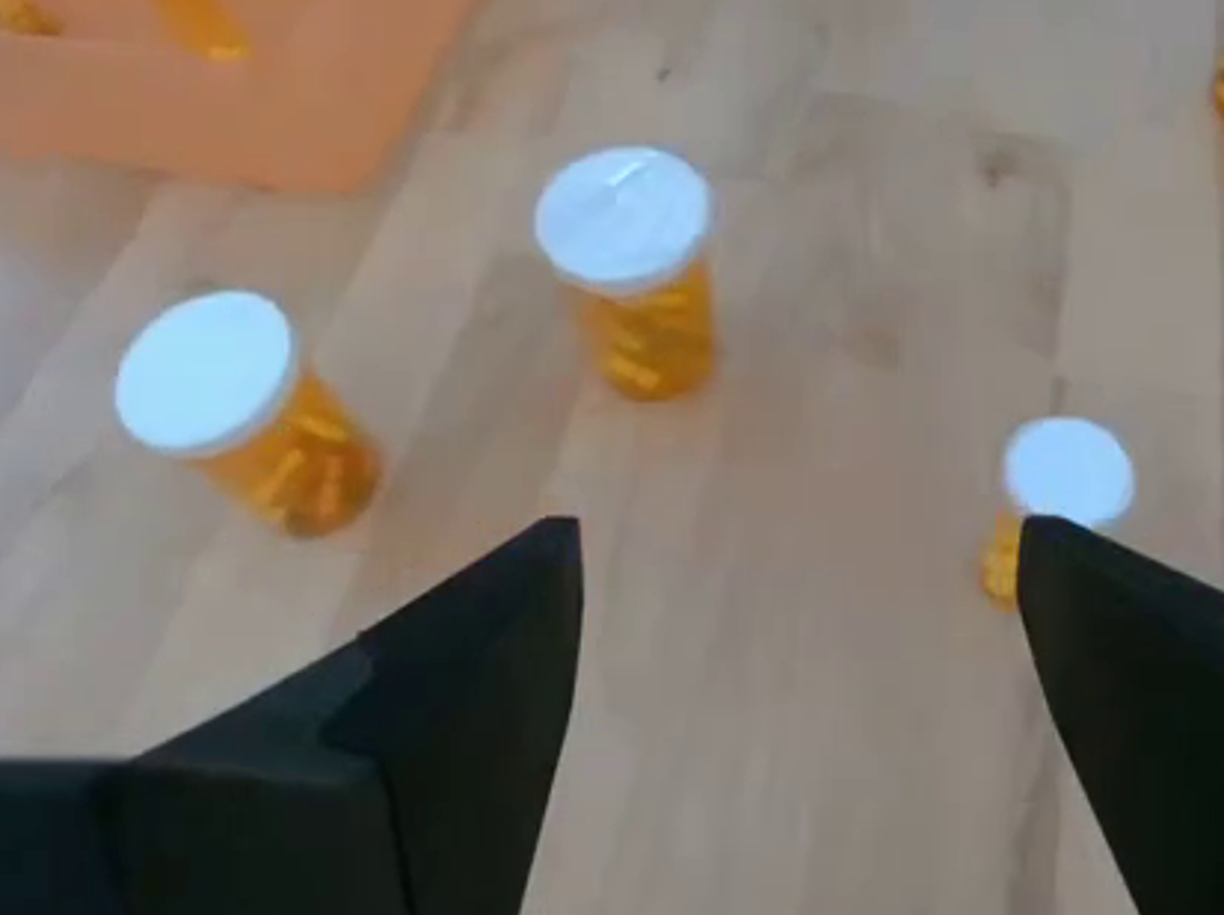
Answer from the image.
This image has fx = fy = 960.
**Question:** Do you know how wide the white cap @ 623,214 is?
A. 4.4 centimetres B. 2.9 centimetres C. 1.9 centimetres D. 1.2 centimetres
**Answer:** A.

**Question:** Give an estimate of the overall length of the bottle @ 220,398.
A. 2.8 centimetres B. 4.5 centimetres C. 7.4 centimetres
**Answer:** C.

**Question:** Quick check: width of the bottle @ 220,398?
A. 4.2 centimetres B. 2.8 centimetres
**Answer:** A.

